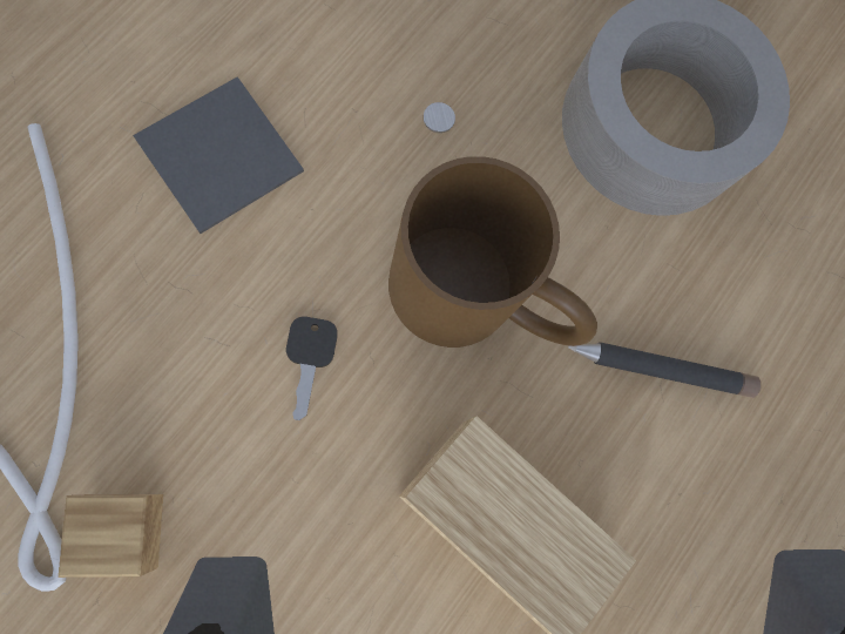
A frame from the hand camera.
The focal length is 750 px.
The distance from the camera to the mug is 409 millimetres.
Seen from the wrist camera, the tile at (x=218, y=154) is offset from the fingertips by 129 millimetres left.
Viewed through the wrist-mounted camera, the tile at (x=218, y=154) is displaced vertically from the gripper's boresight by 25 millimetres up.
